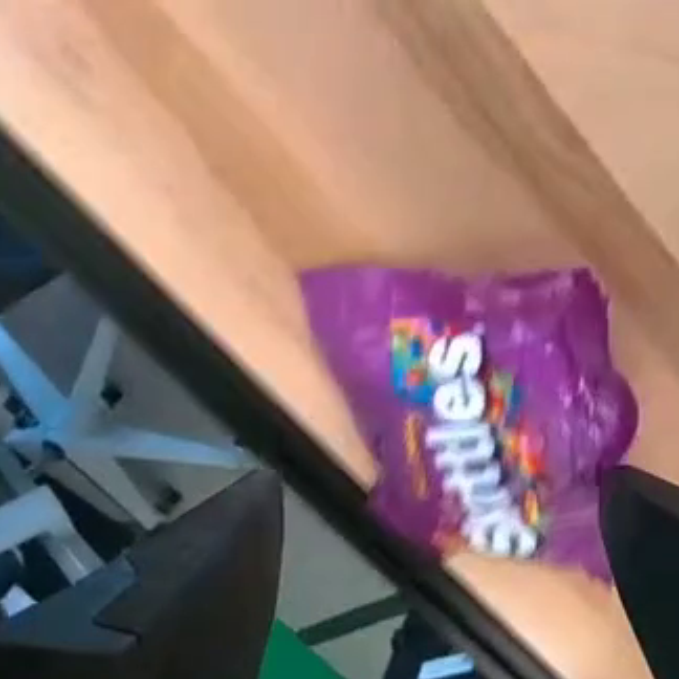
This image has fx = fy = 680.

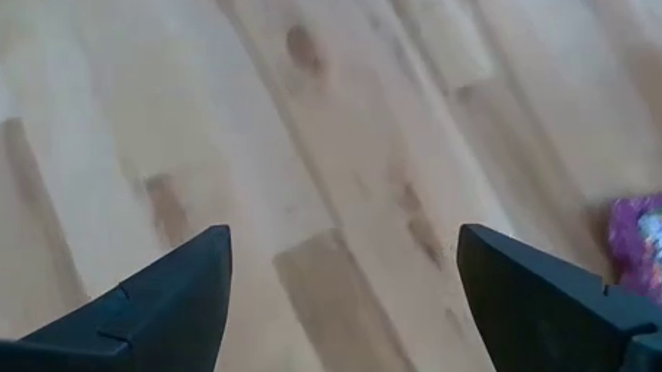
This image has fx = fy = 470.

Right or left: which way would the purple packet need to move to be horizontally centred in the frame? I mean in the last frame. Left.
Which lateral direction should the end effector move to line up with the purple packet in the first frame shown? Right.
